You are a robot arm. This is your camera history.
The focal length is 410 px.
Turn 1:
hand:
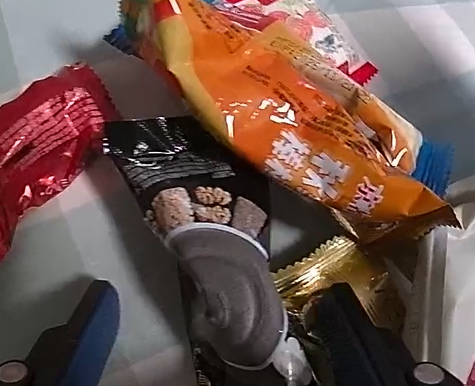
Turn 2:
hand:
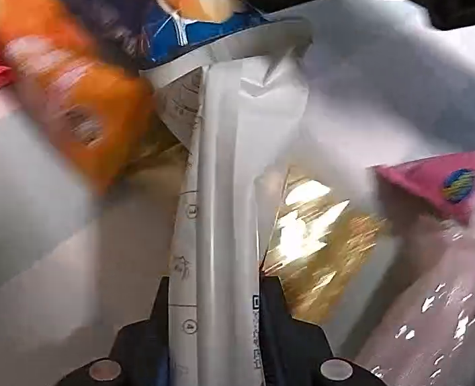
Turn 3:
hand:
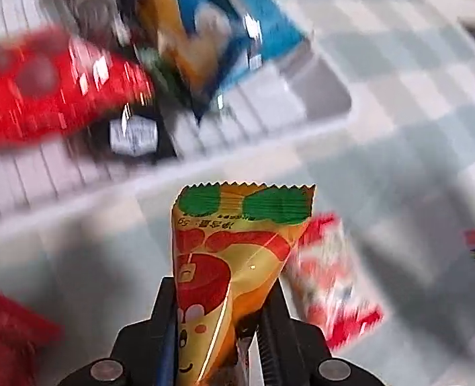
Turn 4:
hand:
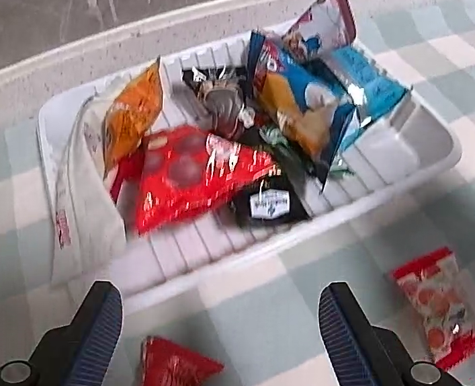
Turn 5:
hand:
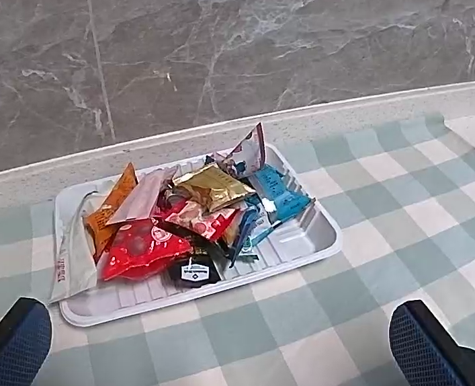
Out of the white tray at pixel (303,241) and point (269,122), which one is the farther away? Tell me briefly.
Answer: Point (269,122), I'd say.
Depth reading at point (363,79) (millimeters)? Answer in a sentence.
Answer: Its depth is about 569 mm.
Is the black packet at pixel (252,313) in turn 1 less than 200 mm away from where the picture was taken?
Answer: Yep.
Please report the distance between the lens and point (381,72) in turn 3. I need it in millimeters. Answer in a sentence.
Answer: Its depth is about 351 mm.
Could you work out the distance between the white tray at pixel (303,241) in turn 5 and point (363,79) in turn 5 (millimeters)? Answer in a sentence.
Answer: My estimate is 269 mm.
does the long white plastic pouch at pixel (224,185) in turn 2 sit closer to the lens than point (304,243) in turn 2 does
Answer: Yep.
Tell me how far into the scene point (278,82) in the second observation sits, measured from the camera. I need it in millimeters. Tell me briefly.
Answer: Estimated at 133 mm.
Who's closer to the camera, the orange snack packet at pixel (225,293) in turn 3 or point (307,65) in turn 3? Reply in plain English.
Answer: The orange snack packet at pixel (225,293) in turn 3, by the look of it.
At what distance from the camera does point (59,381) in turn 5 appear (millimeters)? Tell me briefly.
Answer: About 313 mm from the camera.
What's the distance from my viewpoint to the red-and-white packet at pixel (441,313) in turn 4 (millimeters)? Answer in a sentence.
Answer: I'd estimate 214 mm.
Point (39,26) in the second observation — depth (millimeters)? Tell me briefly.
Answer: Estimated at 143 mm.
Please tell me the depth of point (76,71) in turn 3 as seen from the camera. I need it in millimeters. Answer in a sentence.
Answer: That's 155 mm.
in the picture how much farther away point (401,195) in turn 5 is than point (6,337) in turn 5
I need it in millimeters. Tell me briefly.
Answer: Roughly 420 mm.
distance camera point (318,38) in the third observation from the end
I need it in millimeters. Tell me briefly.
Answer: Maybe 342 mm.
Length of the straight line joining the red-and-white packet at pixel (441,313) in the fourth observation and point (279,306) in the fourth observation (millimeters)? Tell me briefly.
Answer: About 95 mm apart.
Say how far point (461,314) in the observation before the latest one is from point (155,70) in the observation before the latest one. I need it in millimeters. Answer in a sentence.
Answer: It's about 271 mm.
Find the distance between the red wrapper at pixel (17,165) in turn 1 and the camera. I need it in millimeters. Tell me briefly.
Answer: 109 mm, roughly.
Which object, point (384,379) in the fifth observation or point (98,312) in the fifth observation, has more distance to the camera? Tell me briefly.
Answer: Probably point (98,312) in the fifth observation.
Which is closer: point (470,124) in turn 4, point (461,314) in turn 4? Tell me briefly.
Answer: point (461,314) in turn 4
